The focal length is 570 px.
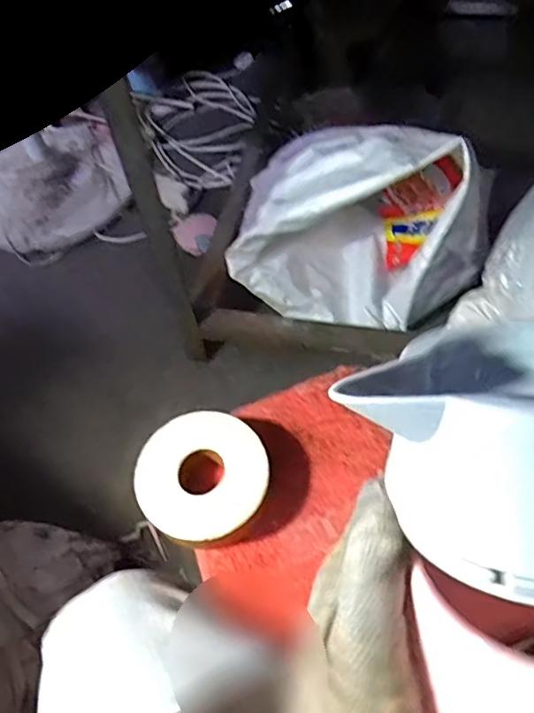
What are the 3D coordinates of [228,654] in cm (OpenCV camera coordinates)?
(-2.4, 18.9, 36.2)

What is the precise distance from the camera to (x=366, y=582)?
20.0 centimetres

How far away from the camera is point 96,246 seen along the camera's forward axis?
47.39 inches

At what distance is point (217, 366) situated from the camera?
1.019 meters

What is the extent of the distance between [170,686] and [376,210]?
86.9 centimetres

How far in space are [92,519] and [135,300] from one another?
1.715 ft

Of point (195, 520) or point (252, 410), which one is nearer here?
point (195, 520)

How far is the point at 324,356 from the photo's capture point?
0.916 meters

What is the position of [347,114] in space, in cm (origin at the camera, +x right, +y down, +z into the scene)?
(17.9, -53.6, 126.5)

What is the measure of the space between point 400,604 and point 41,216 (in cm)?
116.5

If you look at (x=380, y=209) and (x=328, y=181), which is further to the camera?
(x=380, y=209)

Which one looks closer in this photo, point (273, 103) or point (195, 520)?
point (195, 520)

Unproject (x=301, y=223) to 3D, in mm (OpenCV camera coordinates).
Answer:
(49, -187, 802)

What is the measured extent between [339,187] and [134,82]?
2.835 feet

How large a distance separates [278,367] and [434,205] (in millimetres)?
374

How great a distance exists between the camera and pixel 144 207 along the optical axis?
0.705 meters

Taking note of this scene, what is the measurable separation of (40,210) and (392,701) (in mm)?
1188

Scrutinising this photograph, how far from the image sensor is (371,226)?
1.029 m

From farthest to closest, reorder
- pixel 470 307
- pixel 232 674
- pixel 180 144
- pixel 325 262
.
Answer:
pixel 180 144 > pixel 325 262 > pixel 470 307 > pixel 232 674

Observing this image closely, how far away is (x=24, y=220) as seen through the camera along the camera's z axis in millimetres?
1168

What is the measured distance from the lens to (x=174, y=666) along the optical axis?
34.7cm

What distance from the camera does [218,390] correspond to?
3.149 ft

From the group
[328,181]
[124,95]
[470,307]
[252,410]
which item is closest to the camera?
[252,410]
